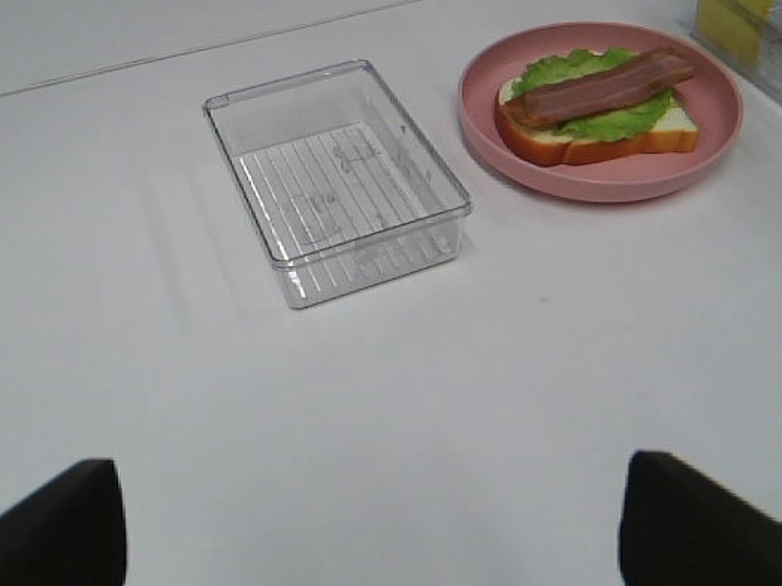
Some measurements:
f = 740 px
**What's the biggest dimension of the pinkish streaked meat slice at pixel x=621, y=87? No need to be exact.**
It's 0.15 meters long.

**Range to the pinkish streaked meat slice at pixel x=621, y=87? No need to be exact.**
I'd say 0.56 meters.

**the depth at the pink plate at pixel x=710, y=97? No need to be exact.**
The depth is 0.57 meters.

